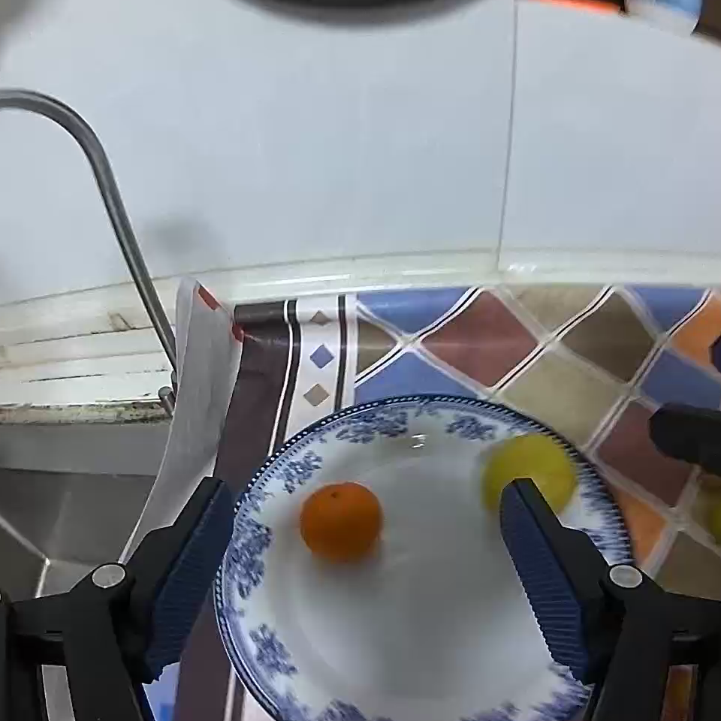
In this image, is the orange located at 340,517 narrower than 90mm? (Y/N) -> Y
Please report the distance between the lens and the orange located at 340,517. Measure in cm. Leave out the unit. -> 21.4
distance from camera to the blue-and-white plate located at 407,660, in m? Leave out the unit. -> 0.188
